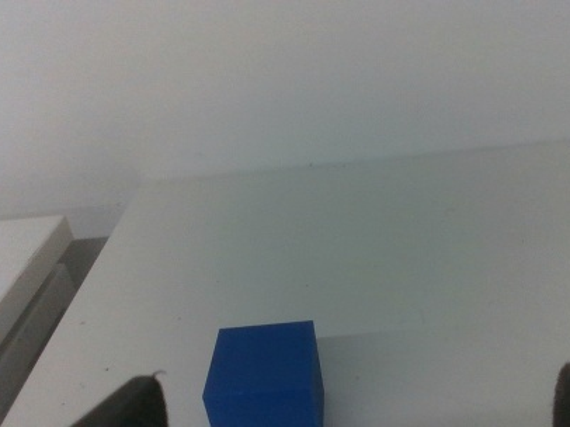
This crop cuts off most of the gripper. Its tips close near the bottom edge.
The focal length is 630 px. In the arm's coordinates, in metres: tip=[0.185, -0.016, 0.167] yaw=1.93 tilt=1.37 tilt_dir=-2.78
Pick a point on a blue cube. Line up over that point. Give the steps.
Blue cube: at (266, 393)
Spot straight below the gripper: below the image
Gap right in the image ~ -0.042 m
Gap up in the image ~ 0.125 m
Image right, in the arm's axes = (cos(yaw), sin(yaw)) = (cos(1.93), sin(1.93)) = (-0.352, 0.936)
Image up, in the arm's axes = (-sin(yaw), cos(yaw)) = (-0.936, -0.352)
Move = gap right * image right + gap up * image up = -0.042 * (-0.352, 0.936) + 0.125 * (-0.936, -0.352) = (-0.102, -0.083) m
Target = tip + move = (0.185, -0.016) + (-0.102, -0.083) = (0.083, -0.099) m
Length of the move = sqrt((-0.102)**2 + (-0.083)**2) = 0.132 m
Lined up to begin with (within 0.02 m)? 0.132 >= 0.02, so no
